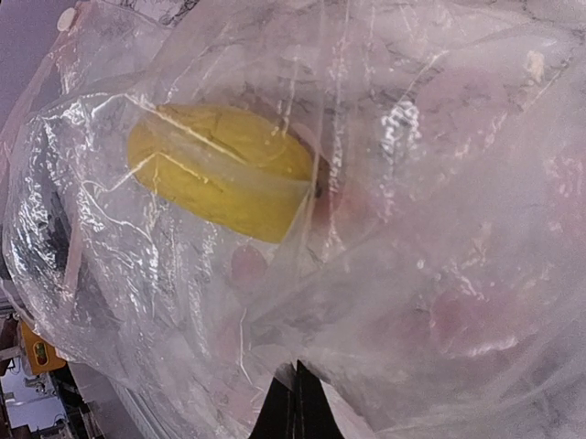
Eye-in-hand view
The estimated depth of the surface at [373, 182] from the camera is 0.11 metres.
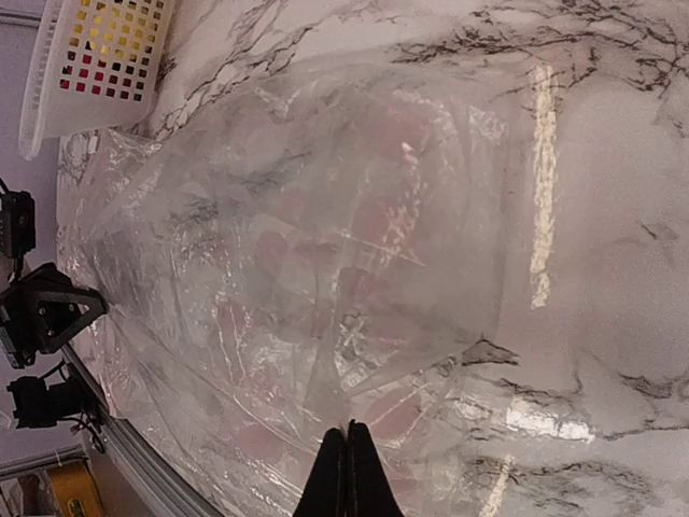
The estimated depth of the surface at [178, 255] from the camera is 0.26 metres.
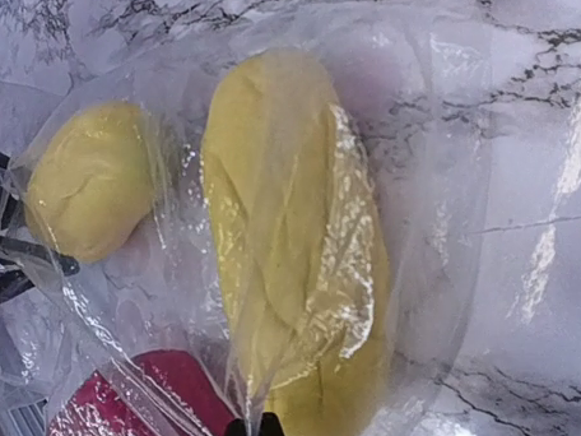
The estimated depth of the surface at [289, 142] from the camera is 0.12 metres.
